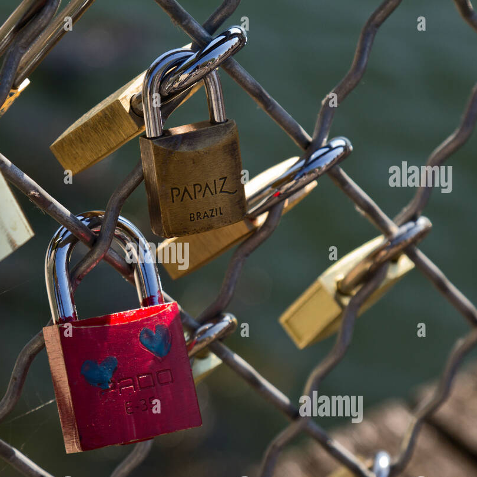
distance the metal shackle seen at (65,252) and the brass padlock seen at (131,108)
Give it in centimeters. Round it. Don't use digits.
Three centimetres
Confirm or deny: the metal shackle seen at (65,252) is wider than 4 centimetres. Reply YES or NO.
NO
Sanity check: how long is the padlock seen at (116,354) really (centimeters)? Round it. Don't use digits.
Five centimetres
How wide does the padlock seen at (116,354) measure (centimeters)? Round it. Don't use digits.
Three centimetres
Please tell me how long the brass padlock seen at (131,108) is. Give it in centimeters. Round it. Don't use digits.
Five centimetres
What distance is the metal shackle seen at (65,252) from the camera at (centimeters)? Round it. Don't use digits.
Twenty-four centimetres
